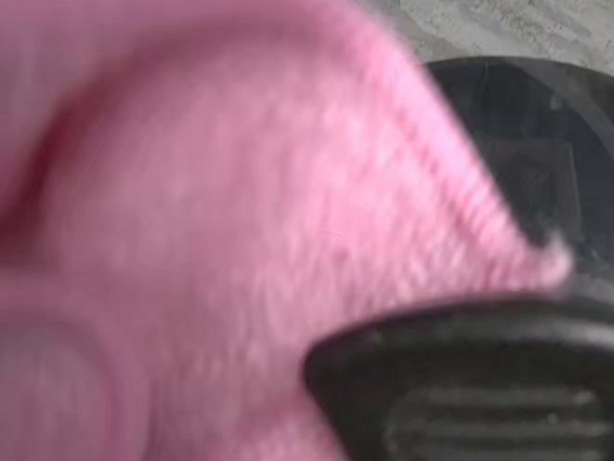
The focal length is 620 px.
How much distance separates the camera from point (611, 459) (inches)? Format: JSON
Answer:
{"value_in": 2.3}
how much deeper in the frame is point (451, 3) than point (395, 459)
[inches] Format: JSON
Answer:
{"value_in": 12.3}
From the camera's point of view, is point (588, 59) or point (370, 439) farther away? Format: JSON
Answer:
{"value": "point (588, 59)"}
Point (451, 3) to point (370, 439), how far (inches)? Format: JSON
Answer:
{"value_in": 14.1}
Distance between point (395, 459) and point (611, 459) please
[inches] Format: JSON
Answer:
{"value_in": 0.9}
